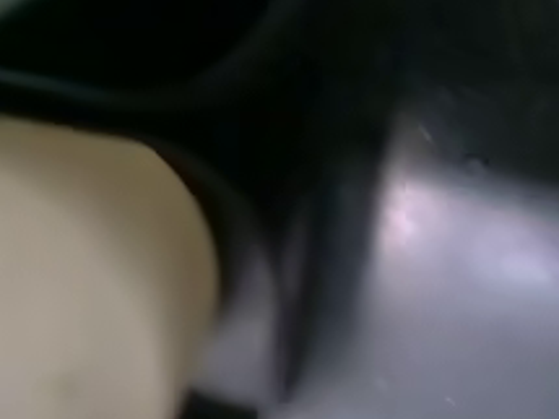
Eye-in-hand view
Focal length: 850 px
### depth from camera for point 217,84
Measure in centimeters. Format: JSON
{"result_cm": 13.9}

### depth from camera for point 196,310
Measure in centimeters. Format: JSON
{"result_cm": 13.9}

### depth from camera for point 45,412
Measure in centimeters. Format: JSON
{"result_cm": 9.3}

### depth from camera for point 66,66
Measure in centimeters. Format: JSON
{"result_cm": 14.3}

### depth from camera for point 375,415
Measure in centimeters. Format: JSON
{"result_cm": 15.7}

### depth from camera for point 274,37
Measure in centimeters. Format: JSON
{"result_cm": 13.4}

